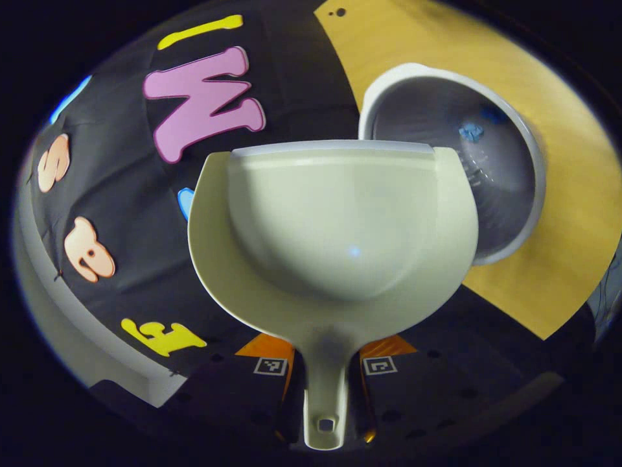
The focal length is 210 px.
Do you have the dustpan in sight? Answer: Yep.
